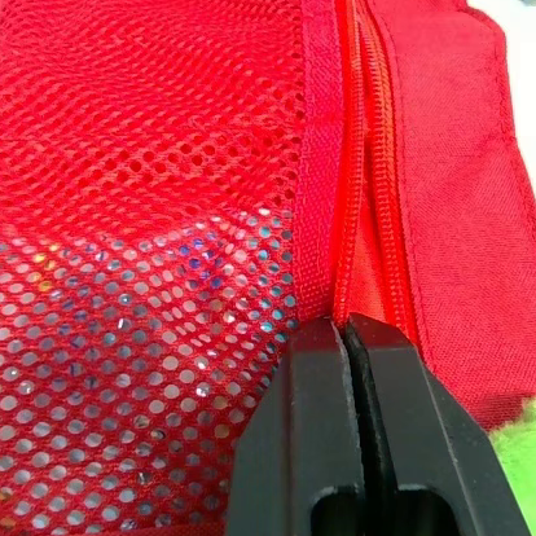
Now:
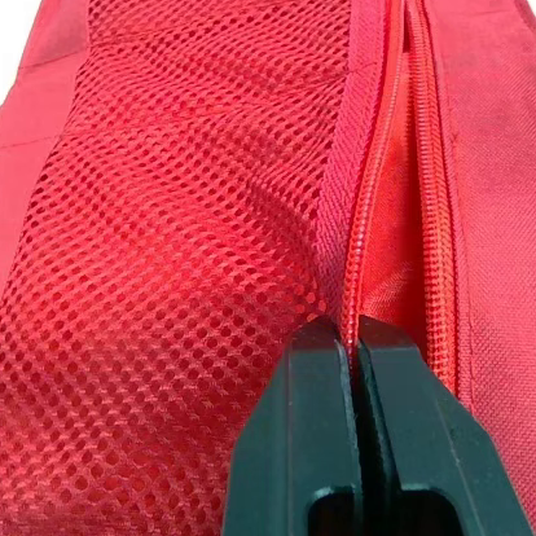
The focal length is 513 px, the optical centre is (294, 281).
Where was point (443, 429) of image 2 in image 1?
on the gripper
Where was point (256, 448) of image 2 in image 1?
on the gripper
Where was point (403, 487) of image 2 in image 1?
on the gripper
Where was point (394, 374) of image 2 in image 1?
on the gripper
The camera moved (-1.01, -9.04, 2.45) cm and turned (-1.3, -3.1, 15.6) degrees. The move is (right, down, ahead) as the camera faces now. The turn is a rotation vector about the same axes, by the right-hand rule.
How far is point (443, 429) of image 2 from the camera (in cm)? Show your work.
In image 1: it moves with the camera, so can't triangulate
Depth ≈ 6.3 cm
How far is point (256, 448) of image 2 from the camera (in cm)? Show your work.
In image 1: it moves with the camera, so can't triangulate
Depth ≈ 6.1 cm
